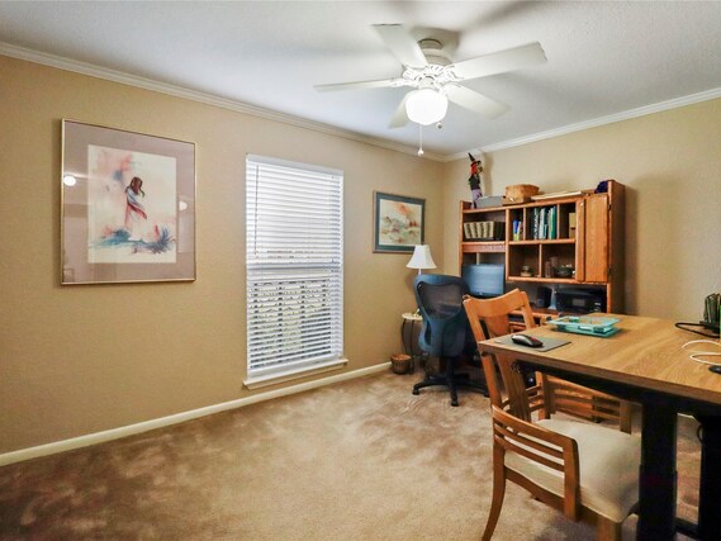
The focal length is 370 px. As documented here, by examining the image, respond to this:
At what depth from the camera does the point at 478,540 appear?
4.91ft

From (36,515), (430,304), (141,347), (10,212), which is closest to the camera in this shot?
(36,515)

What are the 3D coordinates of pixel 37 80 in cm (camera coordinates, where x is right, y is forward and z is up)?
(-186, 214, 110)

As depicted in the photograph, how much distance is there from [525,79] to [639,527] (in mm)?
2421

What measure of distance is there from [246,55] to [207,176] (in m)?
0.93

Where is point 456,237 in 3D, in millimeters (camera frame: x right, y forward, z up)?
(1112, 4228, 380)

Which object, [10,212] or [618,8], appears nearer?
[618,8]

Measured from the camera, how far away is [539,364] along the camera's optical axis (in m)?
1.18

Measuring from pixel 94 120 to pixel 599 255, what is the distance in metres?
3.63

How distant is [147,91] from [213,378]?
6.74ft

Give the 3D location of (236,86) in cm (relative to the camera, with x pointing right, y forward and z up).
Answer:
(-85, 254, 126)

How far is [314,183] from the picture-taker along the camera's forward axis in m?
3.31

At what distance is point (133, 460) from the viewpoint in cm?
213

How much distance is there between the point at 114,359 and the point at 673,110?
4339mm

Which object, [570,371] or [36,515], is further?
[36,515]

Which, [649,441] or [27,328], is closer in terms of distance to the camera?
[649,441]

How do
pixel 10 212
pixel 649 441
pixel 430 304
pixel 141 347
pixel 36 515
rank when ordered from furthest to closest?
pixel 430 304 → pixel 141 347 → pixel 10 212 → pixel 36 515 → pixel 649 441

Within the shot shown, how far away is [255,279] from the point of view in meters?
3.00

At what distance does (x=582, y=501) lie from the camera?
1138 millimetres

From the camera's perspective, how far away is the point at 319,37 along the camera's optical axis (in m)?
1.96

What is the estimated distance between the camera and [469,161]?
4.09 meters

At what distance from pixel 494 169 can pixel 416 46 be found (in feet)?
8.10

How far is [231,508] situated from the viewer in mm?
1719
